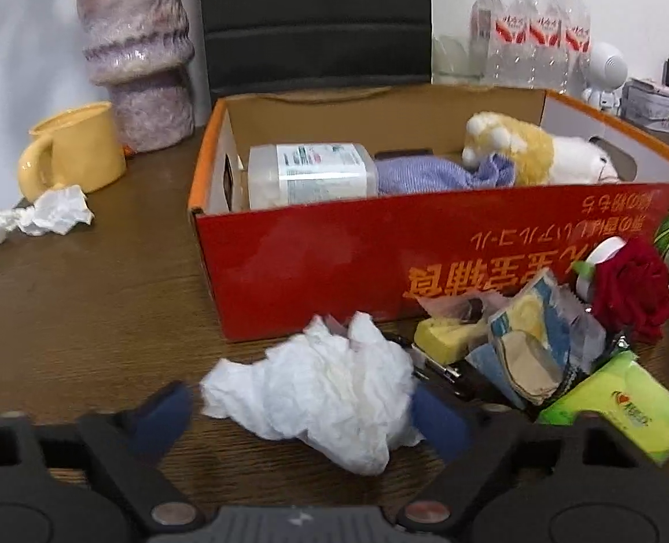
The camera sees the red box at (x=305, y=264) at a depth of 182 mm.
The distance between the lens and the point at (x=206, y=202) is 177 mm.
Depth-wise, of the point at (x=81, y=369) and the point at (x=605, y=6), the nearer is the point at (x=81, y=369).
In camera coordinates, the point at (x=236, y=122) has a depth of 356 mm.
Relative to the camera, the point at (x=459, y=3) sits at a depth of 524 mm.
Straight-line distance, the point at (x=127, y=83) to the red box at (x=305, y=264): 387 mm.
